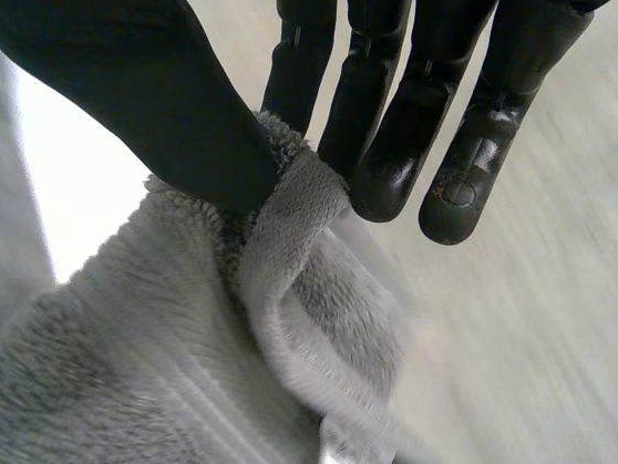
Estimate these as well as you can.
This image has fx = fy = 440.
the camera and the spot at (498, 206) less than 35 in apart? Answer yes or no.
Yes.
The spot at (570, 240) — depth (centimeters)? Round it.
52 cm.
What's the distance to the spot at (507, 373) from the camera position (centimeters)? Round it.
52 cm.
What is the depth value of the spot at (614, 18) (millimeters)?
536 mm.
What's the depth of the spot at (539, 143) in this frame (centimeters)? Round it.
55 cm.
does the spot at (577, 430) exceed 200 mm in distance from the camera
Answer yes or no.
Yes.
